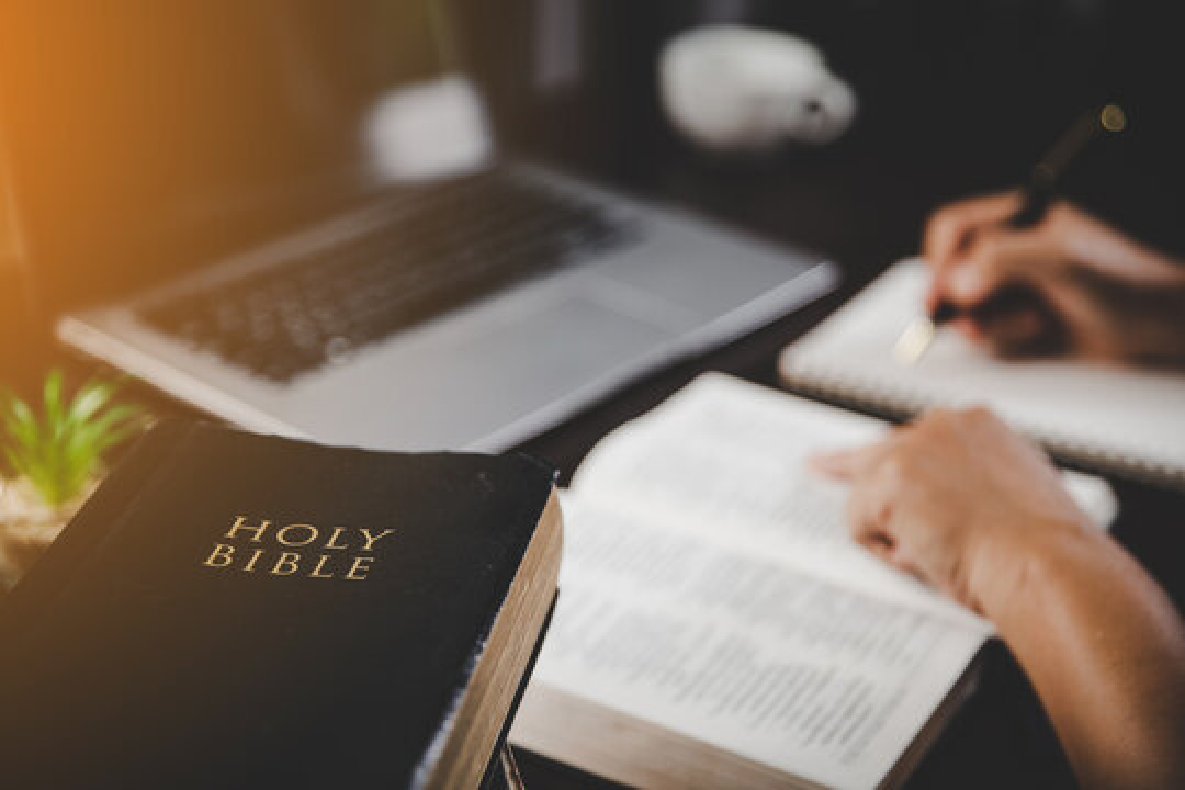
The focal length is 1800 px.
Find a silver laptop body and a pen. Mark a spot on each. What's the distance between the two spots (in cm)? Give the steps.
Silver laptop body: pixel (479, 341), depth: about 75.8 cm
Pen: pixel (1017, 220), depth: about 80.4 cm
Offset across the image: about 24.3 cm
Depth offset = 80.4 - 75.8 = 4.6 cm
Straight-line distance = sqrt(offset across the image^2 + depth offset^2) = sqrt(24.3^2 + 4.6^2) = 24.7 cm
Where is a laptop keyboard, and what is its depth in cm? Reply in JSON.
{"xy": [389, 273], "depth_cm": 80.3}
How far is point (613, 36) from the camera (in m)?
1.038
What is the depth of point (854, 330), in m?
0.789
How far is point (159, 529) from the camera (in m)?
0.527
